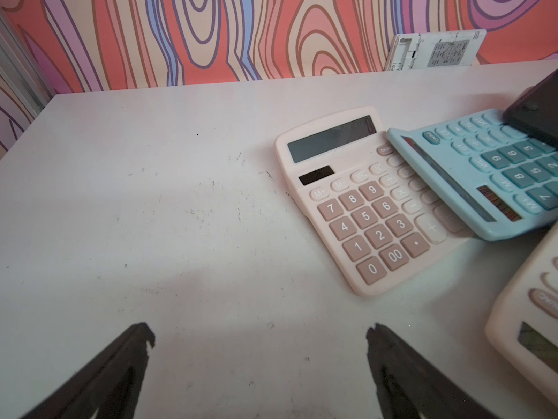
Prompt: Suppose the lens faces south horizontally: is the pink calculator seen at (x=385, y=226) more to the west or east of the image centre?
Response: west

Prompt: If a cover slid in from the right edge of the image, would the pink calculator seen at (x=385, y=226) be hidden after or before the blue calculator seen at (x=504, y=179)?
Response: after

